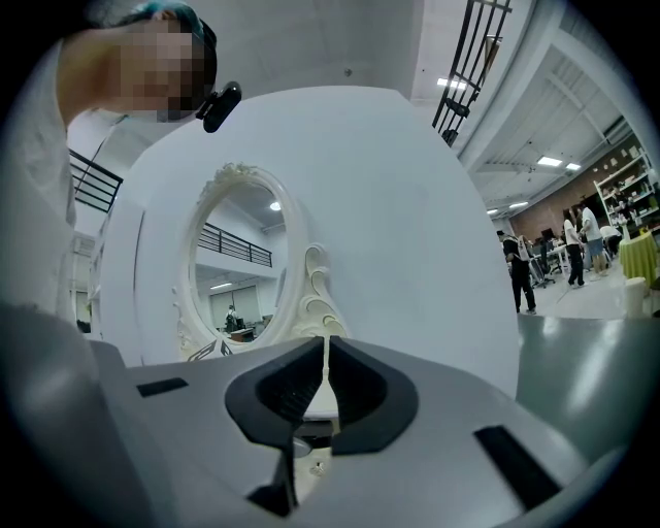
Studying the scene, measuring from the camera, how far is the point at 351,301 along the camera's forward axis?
398mm

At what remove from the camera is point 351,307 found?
39.6 centimetres

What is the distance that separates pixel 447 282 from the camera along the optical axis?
37.3cm

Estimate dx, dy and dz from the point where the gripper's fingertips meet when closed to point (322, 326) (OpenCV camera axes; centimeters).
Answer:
(-1.3, 10.6, 25.1)

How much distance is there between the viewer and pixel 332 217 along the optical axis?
440mm

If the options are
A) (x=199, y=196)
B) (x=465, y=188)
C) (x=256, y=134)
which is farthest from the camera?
(x=256, y=134)

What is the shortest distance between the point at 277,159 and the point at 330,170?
0.22 meters

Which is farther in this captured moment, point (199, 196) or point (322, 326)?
point (199, 196)

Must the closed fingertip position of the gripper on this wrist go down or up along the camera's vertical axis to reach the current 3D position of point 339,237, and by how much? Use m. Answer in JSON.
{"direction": "up", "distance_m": 0.116}

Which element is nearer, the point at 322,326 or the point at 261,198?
the point at 322,326

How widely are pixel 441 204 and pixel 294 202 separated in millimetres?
457

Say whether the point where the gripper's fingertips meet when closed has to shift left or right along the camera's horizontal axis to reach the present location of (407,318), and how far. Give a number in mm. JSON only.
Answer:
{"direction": "right", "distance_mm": 212}

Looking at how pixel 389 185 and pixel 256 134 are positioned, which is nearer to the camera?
pixel 389 185

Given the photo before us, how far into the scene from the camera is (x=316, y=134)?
1.714 ft

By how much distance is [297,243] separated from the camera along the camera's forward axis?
15.79 inches

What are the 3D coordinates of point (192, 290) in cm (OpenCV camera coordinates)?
(-52.9, 11.5, 47.4)

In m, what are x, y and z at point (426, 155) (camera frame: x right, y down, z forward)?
(0.355, -0.391, 0.457)

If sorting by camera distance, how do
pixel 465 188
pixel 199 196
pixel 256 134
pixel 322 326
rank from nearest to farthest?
pixel 322 326 < pixel 465 188 < pixel 199 196 < pixel 256 134

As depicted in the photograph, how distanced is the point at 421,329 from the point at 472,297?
187 mm

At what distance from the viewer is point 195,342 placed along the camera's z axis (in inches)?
15.68

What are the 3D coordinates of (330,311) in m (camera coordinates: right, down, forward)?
(0.000, 0.123, 0.360)

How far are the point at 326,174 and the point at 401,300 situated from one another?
44.6 cm

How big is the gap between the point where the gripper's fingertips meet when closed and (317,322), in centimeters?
27.5

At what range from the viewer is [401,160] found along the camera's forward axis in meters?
0.46

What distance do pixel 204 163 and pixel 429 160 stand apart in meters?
1.05

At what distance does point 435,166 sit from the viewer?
44.5 cm

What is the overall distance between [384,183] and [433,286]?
13.46 inches
